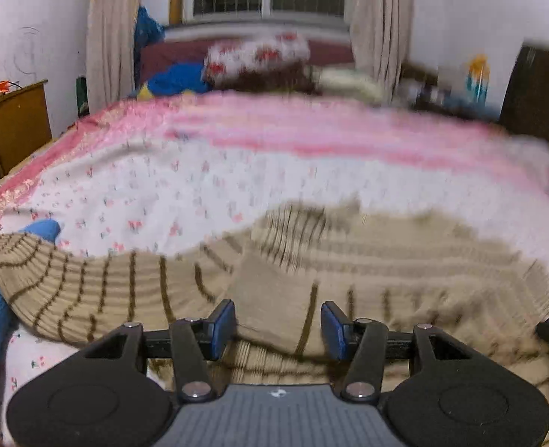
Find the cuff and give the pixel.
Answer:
[17, 259]

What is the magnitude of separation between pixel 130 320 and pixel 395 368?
0.170 m

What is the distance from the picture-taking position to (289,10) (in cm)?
171.2

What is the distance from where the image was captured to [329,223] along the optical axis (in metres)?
0.273

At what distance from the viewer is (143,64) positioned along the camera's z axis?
1667mm

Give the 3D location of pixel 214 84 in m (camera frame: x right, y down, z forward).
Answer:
(-0.336, -0.780, 1.395)

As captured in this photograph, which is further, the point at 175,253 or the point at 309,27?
the point at 309,27

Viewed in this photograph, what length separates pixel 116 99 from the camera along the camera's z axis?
5.368ft

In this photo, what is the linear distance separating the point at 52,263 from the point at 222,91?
1.431 metres

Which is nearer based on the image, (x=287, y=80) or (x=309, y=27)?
(x=287, y=80)

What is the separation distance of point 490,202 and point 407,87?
63.84 inches

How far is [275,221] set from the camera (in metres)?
0.243

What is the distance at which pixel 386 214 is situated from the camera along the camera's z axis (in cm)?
30.0

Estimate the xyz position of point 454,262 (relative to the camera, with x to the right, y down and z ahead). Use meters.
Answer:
(0.182, 0.037, 0.238)

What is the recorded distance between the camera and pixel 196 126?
1.957 feet

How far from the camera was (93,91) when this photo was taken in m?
1.548

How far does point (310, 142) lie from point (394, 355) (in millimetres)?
471

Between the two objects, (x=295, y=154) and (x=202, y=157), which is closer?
(x=202, y=157)
